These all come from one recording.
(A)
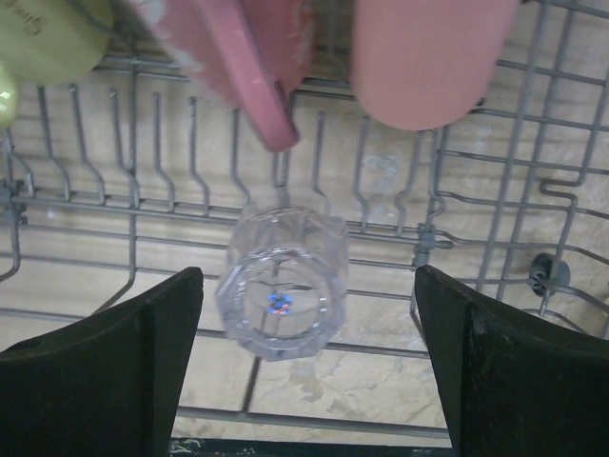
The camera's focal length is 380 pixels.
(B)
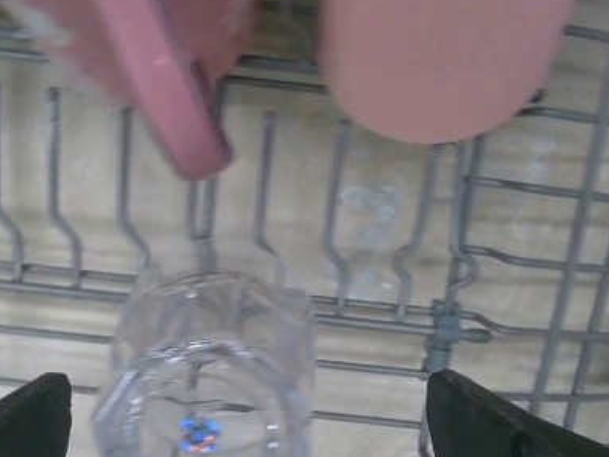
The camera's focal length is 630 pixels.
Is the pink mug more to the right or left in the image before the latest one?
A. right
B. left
A
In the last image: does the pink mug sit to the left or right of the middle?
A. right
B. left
A
